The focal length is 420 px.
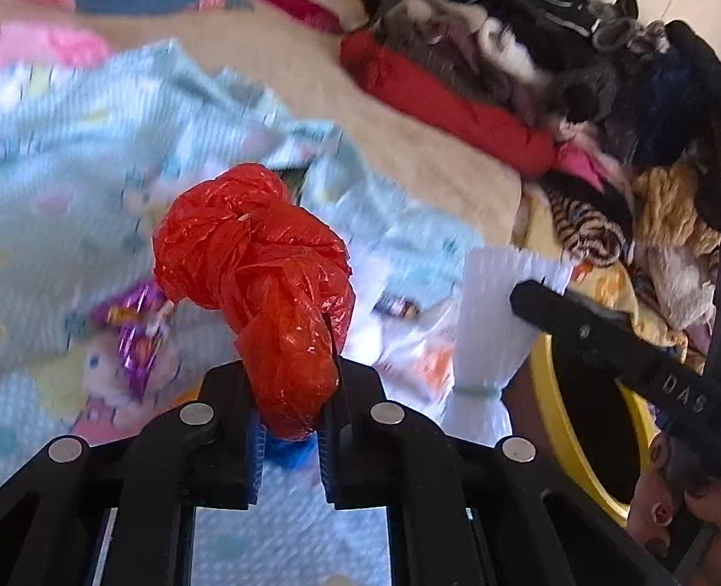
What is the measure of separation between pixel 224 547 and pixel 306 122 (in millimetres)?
484

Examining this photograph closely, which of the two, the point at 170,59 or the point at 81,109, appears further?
the point at 170,59

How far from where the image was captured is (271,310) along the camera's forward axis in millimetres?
93

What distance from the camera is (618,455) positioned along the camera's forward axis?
0.461 metres

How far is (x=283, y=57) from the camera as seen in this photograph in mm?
741

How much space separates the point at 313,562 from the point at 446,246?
362 millimetres

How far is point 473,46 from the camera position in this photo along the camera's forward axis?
877 mm

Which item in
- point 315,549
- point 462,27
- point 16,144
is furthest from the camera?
point 462,27

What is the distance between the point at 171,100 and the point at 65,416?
314 mm

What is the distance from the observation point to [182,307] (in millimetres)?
266

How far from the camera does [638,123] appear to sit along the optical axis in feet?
2.555

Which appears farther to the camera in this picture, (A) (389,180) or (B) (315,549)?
(A) (389,180)

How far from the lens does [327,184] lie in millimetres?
445

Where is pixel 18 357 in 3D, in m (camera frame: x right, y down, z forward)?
(-0.188, 0.044, 0.180)

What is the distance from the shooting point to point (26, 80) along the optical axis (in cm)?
26.3

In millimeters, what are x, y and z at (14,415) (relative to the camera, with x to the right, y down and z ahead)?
(-177, 74, 163)

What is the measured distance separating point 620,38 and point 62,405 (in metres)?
1.269

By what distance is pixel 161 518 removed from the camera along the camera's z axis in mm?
54

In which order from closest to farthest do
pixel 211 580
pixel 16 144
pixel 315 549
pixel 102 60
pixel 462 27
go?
pixel 211 580, pixel 315 549, pixel 16 144, pixel 102 60, pixel 462 27

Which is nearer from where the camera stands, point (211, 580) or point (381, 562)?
point (211, 580)

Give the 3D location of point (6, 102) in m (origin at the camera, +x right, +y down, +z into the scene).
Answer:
(-0.317, -0.165, 0.254)

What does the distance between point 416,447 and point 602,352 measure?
0.402ft

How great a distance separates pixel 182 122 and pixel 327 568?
38.5 centimetres
